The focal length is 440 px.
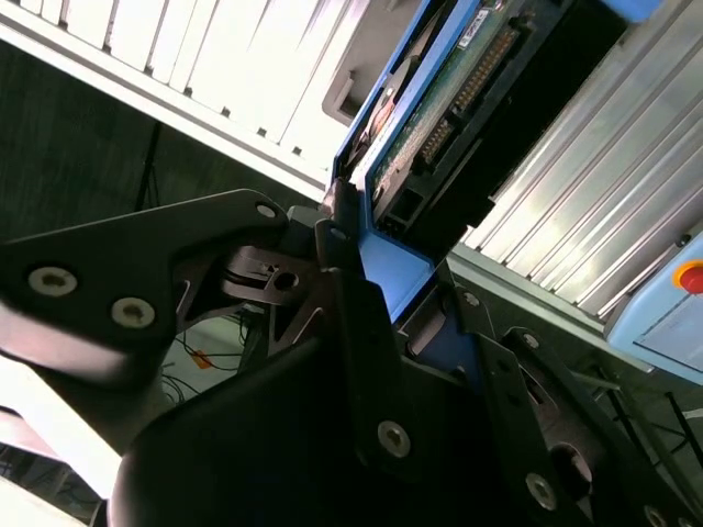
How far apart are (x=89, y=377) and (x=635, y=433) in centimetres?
196.1

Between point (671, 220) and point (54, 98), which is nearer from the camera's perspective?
point (671, 220)

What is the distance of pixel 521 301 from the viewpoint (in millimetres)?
550

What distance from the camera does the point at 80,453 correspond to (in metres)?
0.067

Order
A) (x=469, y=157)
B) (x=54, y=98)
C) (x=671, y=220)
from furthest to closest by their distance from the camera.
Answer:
1. (x=54, y=98)
2. (x=671, y=220)
3. (x=469, y=157)

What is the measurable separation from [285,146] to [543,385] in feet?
1.281

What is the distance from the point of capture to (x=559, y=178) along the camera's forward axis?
18.33 inches

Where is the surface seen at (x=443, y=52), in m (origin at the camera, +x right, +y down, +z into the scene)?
(0.029, -0.065, 0.136)

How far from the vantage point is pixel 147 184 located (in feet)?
4.247

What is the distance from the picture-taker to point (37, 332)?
0.062 m

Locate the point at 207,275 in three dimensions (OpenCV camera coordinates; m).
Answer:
(-0.033, 0.003, 0.101)

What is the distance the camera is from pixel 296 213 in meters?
0.122

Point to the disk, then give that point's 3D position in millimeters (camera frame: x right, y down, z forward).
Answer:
[439, 110], at (25, -42, 121)

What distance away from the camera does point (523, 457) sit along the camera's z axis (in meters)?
0.076

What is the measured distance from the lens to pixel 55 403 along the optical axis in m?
0.065

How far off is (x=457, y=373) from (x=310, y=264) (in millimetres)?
44

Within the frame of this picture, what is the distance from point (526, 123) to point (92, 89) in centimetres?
137.1

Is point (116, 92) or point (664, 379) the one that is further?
point (664, 379)
